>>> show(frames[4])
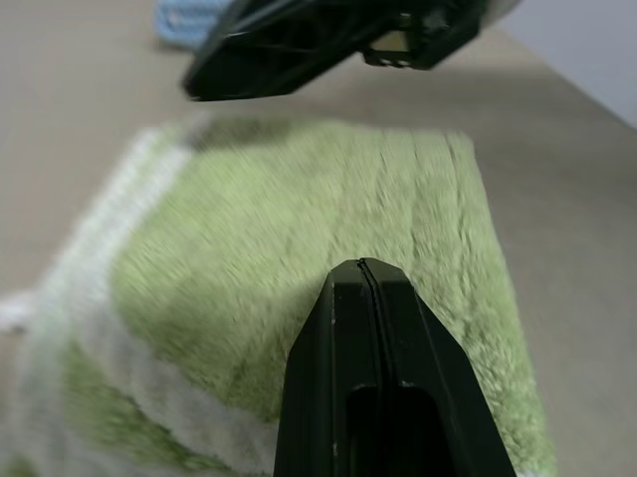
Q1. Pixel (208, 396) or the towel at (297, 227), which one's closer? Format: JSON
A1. {"answer": "pixel (208, 396)"}

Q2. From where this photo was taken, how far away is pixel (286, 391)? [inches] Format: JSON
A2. {"answer_in": 2.5}

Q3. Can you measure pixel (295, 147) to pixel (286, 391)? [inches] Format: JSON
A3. {"answer_in": 3.9}

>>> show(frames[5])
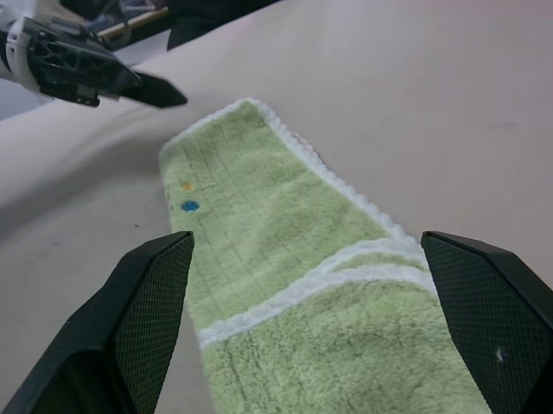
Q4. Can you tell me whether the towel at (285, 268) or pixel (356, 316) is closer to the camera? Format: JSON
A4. {"answer": "pixel (356, 316)"}

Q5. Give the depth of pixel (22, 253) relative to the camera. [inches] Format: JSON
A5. {"answer_in": 11.0}

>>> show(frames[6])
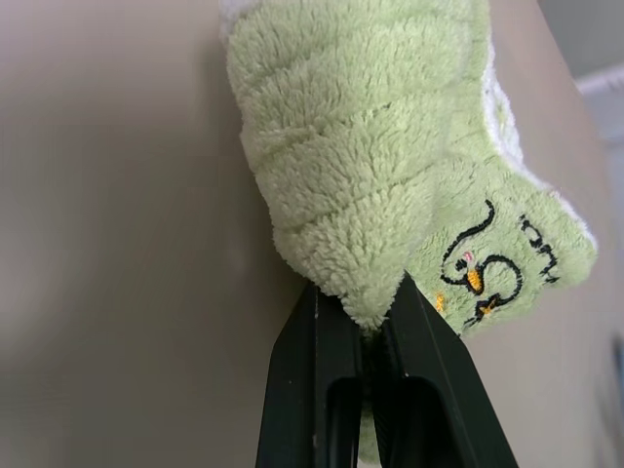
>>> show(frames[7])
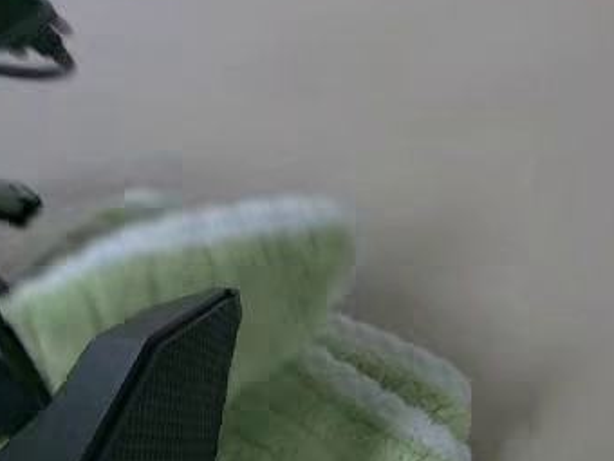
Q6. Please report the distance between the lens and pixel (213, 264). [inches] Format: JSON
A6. {"answer_in": 6.2}

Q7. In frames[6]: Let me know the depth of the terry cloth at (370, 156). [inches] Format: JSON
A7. {"answer_in": 2.5}

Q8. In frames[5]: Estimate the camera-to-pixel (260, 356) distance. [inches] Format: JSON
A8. {"answer_in": 6.0}

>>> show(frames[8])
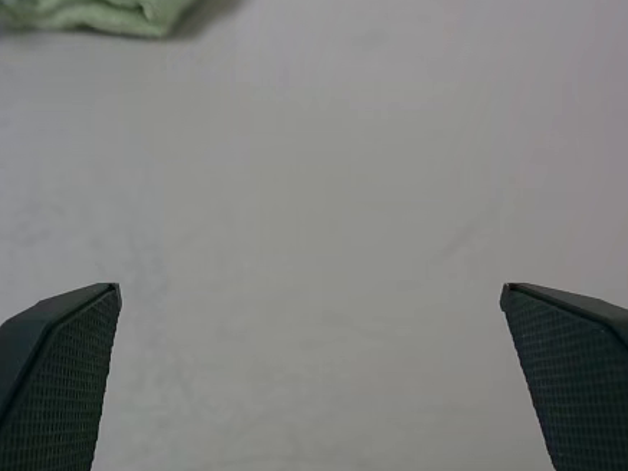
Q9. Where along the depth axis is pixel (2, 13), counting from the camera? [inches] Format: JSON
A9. {"answer_in": 13.7}

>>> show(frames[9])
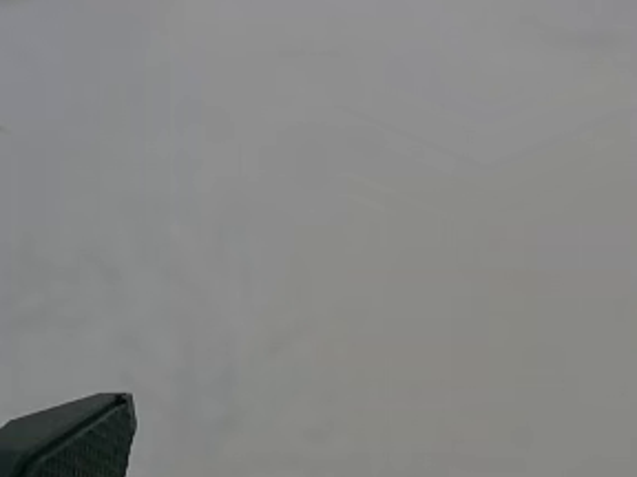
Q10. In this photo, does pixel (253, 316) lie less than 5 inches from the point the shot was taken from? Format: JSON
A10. {"answer": false}

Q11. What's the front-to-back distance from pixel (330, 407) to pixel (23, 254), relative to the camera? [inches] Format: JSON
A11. {"answer_in": 2.1}

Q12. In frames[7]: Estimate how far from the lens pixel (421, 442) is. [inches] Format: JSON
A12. {"answer_in": 7.6}

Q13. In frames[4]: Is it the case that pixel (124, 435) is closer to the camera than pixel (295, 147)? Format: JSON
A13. {"answer": true}

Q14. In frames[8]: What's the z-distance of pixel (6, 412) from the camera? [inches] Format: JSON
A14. {"answer_in": 2.3}

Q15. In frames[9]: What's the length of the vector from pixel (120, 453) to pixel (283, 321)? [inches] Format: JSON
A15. {"answer_in": 5.0}

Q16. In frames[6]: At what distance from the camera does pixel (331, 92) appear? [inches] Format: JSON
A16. {"answer_in": 2.6}

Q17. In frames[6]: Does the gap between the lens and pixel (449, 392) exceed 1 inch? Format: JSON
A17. {"answer": true}

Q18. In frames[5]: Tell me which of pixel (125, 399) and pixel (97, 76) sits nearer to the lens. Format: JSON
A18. {"answer": "pixel (125, 399)"}

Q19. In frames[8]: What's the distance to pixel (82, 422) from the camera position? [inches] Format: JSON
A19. {"answer_in": 3.1}

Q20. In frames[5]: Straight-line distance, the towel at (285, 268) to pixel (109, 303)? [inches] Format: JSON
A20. {"answer_in": 5.2}

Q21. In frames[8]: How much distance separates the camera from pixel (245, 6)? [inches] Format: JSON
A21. {"answer_in": 13.8}

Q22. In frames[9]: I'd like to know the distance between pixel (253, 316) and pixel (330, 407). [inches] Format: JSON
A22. {"answer_in": 1.4}

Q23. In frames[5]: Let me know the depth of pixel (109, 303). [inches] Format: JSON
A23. {"answer_in": 2.4}

